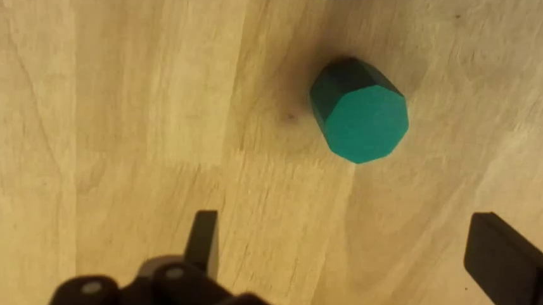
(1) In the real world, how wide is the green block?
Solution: The green block: about 1.4 inches.
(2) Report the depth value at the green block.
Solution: Depth: 7.9 inches.
